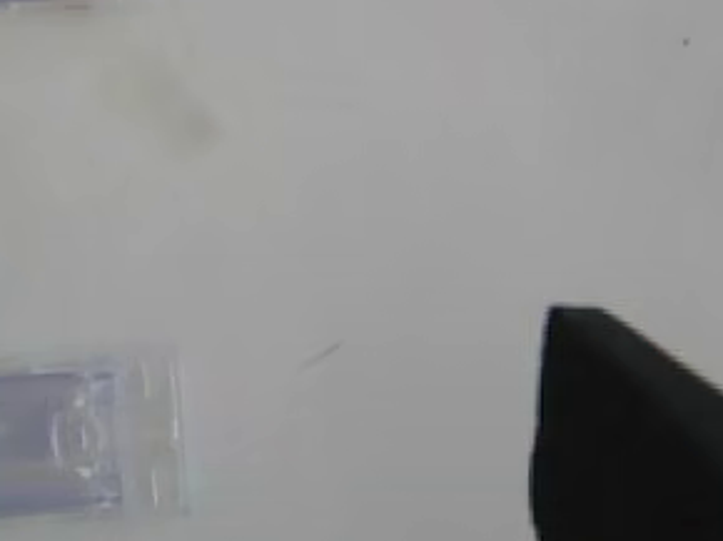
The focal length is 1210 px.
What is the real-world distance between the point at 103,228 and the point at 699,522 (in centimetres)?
22.2

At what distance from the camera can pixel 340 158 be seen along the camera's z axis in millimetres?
301

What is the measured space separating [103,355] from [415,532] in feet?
0.290

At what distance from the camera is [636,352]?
0.112 meters

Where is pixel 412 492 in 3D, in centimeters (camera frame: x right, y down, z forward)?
(1.2, 5.4, 31.2)

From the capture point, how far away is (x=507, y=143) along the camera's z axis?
306 mm

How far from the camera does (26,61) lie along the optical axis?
289mm

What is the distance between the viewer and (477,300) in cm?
31.0

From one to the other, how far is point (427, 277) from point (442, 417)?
35 millimetres

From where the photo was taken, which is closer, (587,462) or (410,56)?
(587,462)

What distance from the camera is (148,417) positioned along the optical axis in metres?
0.302

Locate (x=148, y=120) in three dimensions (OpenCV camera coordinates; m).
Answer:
(-0.052, -0.037, 0.294)

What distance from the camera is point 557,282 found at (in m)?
0.312

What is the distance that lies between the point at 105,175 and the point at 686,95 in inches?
5.69

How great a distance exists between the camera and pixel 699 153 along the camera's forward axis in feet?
1.025

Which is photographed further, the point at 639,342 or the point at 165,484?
the point at 165,484

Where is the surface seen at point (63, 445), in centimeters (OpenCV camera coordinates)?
(-7.3, 4.3, 30.0)

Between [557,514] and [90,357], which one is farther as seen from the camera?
[90,357]

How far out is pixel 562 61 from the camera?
1.003ft
